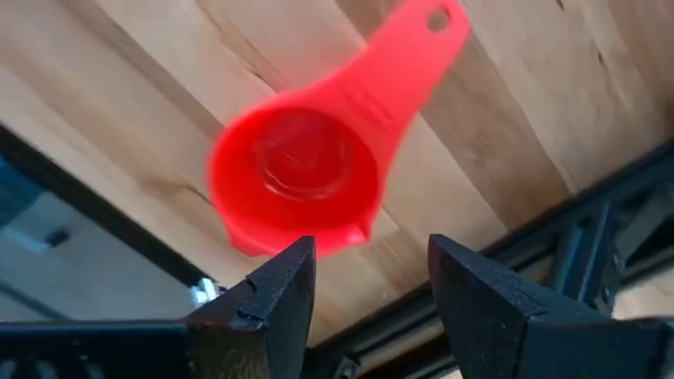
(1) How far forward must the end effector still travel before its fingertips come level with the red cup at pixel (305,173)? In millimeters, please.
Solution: 72
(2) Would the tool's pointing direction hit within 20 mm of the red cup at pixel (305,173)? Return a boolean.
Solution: false
